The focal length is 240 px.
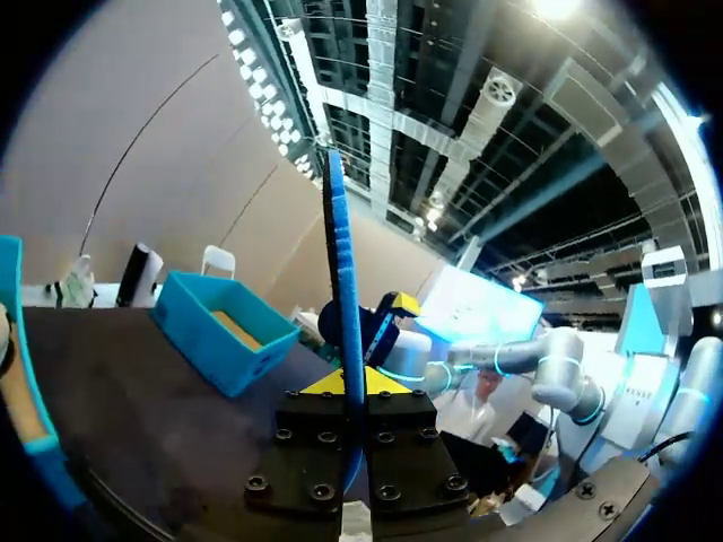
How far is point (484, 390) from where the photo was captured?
1344 mm

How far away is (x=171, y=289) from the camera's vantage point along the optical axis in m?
0.43

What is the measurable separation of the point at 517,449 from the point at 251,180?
155.53 inches

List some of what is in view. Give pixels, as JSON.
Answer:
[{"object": "insole", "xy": [342, 282]}]

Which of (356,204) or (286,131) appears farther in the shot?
(356,204)

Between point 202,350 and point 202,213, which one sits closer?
point 202,350

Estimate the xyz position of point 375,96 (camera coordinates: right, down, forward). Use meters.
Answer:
(0.307, -3.438, 3.614)

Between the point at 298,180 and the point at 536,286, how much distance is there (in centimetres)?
664.8

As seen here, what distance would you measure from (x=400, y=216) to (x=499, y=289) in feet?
18.73

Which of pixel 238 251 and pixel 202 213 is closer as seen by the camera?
pixel 202 213

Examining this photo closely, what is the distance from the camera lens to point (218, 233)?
208.6cm

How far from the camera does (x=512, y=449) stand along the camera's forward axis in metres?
1.61

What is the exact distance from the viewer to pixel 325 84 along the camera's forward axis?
3896 mm

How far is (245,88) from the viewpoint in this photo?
1.24 m

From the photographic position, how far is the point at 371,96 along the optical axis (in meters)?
3.65

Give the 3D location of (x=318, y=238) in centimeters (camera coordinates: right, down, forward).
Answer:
(-49.4, -44.8, 279.4)

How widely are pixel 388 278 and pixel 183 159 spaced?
2.20m

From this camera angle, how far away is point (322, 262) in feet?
8.86
